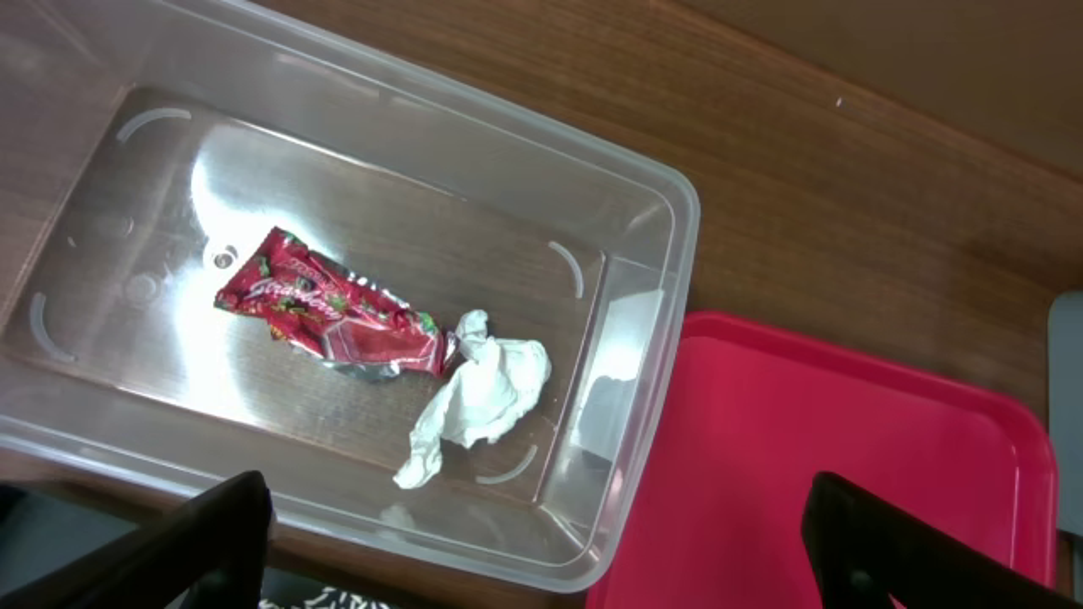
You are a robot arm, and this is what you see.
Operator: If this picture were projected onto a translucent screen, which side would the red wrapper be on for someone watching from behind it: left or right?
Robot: Right
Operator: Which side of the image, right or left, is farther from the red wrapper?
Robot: Right
